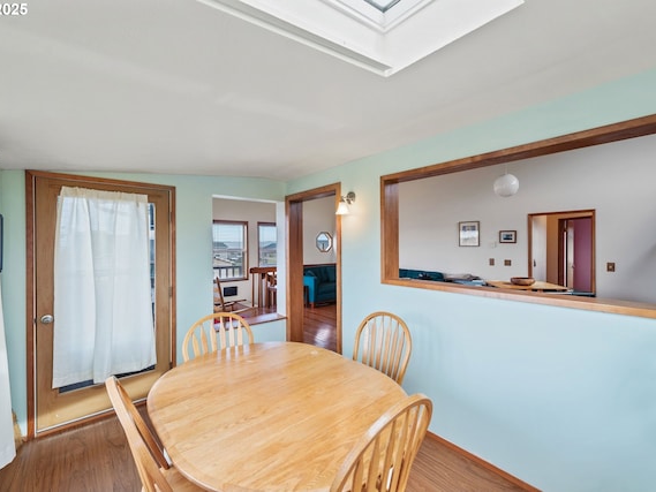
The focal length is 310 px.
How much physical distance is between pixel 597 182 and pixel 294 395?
15.9 feet

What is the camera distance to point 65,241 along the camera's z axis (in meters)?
2.57

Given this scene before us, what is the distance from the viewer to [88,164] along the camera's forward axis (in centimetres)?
244

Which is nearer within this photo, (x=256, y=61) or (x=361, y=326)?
(x=256, y=61)

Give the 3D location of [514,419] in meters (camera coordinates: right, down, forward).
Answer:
(1.17, 1.08, 1.84)

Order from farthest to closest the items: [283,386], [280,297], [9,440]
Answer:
[280,297] > [9,440] > [283,386]

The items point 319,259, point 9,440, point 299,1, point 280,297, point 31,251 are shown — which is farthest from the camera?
point 319,259

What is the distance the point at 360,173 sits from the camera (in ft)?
9.47

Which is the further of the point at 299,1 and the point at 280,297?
the point at 280,297

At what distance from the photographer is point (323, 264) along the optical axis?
8.24m

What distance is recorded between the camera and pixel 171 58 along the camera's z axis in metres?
1.18

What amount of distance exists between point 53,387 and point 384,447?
2.82 metres

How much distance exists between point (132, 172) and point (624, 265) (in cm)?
578

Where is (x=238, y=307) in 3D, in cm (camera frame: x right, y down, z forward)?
(-177, 122, 619)

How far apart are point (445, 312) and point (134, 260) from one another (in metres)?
2.71

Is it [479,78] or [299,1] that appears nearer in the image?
[299,1]

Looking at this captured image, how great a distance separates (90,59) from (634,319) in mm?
2573

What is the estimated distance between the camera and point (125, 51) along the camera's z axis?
1126mm

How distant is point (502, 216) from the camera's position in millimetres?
4942

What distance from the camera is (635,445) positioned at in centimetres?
140

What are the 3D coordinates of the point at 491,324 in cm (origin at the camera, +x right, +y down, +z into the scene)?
(108, 51, 194)

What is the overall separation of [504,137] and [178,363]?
3.39 metres

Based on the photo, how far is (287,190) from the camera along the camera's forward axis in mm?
3855
